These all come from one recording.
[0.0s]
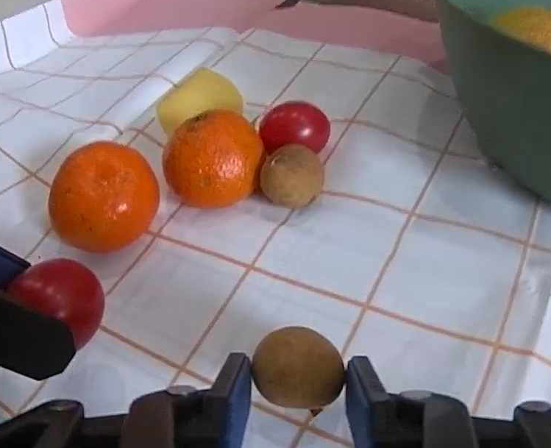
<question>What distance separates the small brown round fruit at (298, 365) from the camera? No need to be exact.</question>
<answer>139 millimetres</answer>
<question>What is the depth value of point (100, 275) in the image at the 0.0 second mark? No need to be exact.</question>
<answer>222 millimetres</answer>
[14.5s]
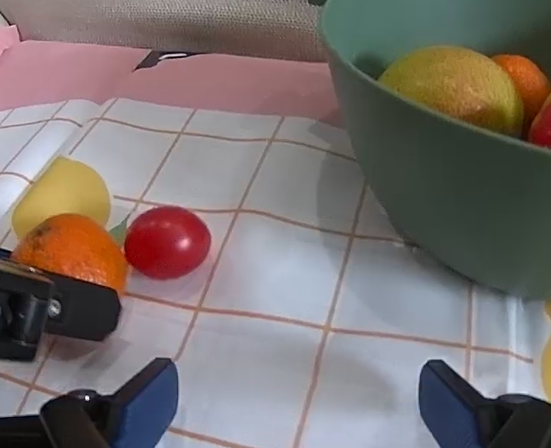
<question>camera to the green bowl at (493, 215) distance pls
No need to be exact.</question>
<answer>151 millimetres</answer>
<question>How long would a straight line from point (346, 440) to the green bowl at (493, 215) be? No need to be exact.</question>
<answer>80 millimetres</answer>
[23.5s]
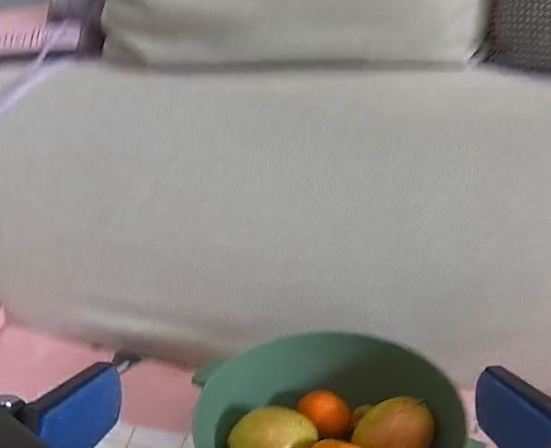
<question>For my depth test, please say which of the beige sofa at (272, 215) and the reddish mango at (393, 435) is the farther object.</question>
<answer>the beige sofa</answer>
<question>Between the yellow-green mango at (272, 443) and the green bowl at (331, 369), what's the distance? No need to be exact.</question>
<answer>96 millimetres</answer>
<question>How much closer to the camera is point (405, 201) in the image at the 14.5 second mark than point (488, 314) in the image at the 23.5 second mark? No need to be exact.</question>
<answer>297 millimetres</answer>
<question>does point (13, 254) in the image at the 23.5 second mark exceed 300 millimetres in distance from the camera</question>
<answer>yes</answer>
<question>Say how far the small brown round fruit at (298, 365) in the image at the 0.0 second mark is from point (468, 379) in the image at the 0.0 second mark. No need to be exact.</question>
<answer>64 millimetres</answer>
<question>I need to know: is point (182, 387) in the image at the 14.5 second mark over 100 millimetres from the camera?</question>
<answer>yes</answer>
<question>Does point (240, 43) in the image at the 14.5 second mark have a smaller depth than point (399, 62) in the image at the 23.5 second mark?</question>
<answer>yes</answer>
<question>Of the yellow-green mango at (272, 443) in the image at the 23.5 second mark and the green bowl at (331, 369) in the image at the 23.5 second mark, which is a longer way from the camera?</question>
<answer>the green bowl</answer>
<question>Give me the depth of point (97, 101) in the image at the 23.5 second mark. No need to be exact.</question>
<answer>548 millimetres</answer>
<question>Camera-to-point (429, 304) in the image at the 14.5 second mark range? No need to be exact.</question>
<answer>189 millimetres</answer>
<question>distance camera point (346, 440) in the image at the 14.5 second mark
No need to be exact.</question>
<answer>156 millimetres</answer>
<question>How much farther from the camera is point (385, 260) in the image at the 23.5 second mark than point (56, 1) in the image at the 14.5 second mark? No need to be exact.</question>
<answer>73 millimetres</answer>
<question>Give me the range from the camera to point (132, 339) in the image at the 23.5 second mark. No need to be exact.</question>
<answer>562 millimetres</answer>
